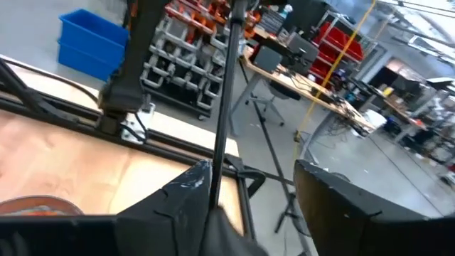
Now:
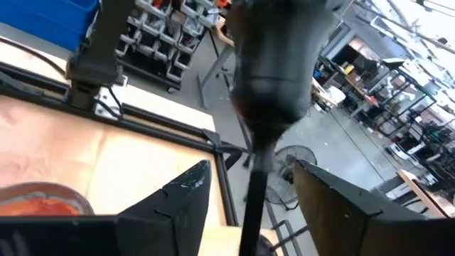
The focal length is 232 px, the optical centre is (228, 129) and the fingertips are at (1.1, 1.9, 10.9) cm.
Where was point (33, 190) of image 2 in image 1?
[40, 203]
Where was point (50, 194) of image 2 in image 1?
[54, 208]
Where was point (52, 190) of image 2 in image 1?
[56, 204]
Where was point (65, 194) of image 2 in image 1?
[69, 208]
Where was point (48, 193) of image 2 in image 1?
[53, 208]
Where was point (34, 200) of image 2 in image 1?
[39, 212]
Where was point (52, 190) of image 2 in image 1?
[56, 205]
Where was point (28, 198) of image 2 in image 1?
[36, 210]
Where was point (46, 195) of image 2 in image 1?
[51, 209]
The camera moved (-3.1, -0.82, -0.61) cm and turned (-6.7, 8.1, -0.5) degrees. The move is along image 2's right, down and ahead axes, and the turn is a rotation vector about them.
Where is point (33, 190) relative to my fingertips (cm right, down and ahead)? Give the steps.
Same point in image 1: (40, 203)
Lens distortion: small
With the camera's turn undone = (40, 203) rotated by (6.7, -8.1, 0.5) degrees = (-15, 180)
Parallax in x = -15 − 33 = -48 px
Pixels from centre = -15 − 228 = -243 px
Depth = (focal length × move right − pixels from centre × move ahead) ÷ parallax = (232 × (-3.1) − (-243) × (-0.61)) ÷ (-48) = (-719.2 − 148.23) ÷ (-48) = -867.43 ÷ (-48) = 18.1 cm
Right of the camera ≈ -15.5 cm
Down from the camera ≈ 4.8 cm
Offset = (right, down, depth) − fingertips = (-15.5, 4.8, 18.1) − (1.1, 1.9, 10.9) = (-16.6, 2.9, 7.2) cm
Between the fingers? no
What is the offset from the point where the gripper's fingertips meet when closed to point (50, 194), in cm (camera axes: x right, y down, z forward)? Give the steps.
Same point in image 1: (54, 208)
Lens distortion: small
With the camera's turn undone = (54, 208) rotated by (6.7, -8.1, 0.5) degrees = (3, 185)
Parallax in x = 3 − 50 = -47 px
Pixels from centre = 3 − 228 = -225 px
Depth = (focal length × move right − pixels from centre × move ahead) ÷ parallax = (232 × (-3.1) − (-225) × (-0.61)) ÷ (-47) = (-719.2 − 137.25) ÷ (-47) = -856.45 ÷ (-47) = 18.2 cm
Right of the camera ≈ -14.2 cm
Down from the camera ≈ 5.2 cm
Offset = (right, down, depth) − fingertips = (-14.2, 5.2, 18.2) − (1.1, 1.9, 10.9) = (-15.3, 3.3, 7.3) cm
Between the fingers? no
